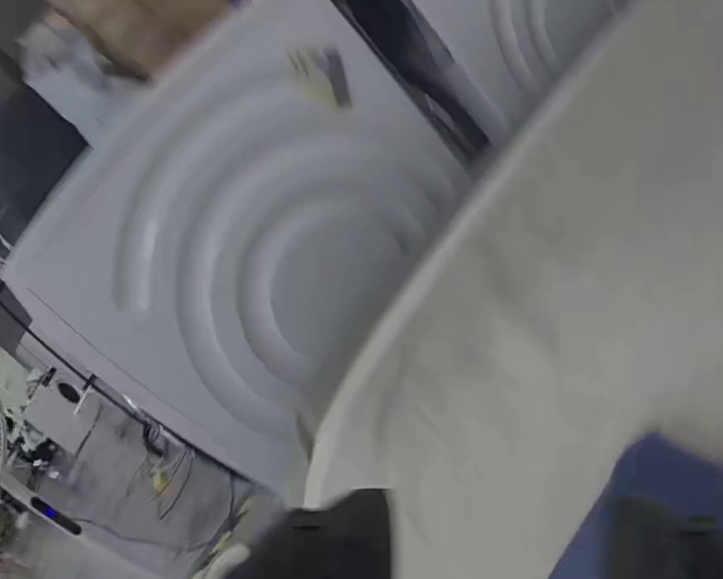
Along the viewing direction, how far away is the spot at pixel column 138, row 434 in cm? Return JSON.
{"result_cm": 220.7}
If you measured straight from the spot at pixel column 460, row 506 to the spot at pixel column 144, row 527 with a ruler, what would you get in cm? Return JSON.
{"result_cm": 224.1}
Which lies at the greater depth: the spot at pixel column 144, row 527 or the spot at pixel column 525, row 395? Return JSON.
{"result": "spot at pixel column 144, row 527"}
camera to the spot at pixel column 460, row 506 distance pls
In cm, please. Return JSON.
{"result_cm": 26.2}
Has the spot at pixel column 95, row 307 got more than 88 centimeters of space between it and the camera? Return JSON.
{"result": false}
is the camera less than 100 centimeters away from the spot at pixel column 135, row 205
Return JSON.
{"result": true}
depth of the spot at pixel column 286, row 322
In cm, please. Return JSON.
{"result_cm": 63.1}
